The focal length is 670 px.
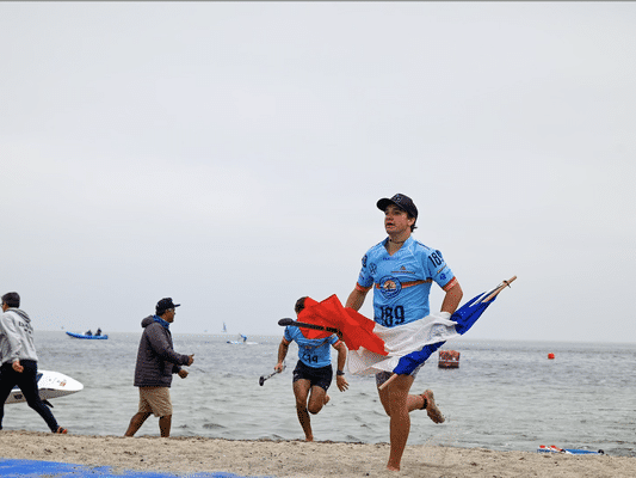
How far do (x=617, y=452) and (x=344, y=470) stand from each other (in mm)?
7987

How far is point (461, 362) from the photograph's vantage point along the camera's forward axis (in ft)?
226

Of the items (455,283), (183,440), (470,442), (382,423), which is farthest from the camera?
(382,423)

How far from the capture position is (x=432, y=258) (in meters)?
5.78

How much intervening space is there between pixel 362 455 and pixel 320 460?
0.63 m

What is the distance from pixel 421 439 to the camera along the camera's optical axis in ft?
43.2

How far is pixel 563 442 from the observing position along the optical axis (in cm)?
1338

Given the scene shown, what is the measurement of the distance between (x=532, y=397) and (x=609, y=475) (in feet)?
64.1

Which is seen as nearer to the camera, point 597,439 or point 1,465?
point 1,465

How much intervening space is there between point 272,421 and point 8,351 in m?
7.88

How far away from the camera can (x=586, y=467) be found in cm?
698

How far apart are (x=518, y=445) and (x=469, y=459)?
19.2ft

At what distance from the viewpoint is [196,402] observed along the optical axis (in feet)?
68.4

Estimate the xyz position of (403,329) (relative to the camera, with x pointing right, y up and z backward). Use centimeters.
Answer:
(75, -79, -587)

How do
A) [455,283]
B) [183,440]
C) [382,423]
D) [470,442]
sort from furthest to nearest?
[382,423], [470,442], [183,440], [455,283]

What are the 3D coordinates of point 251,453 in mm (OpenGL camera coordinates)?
(-730, -2344, -7372)

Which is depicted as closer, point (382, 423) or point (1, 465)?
point (1, 465)

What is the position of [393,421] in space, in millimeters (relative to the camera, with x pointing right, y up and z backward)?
(663, -1605, -5926)

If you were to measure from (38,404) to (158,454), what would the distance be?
3.09 m

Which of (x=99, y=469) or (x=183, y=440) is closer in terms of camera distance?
(x=99, y=469)

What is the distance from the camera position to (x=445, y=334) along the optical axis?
5753mm

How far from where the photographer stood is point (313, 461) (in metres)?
6.90

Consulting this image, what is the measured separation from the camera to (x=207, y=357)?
227 ft
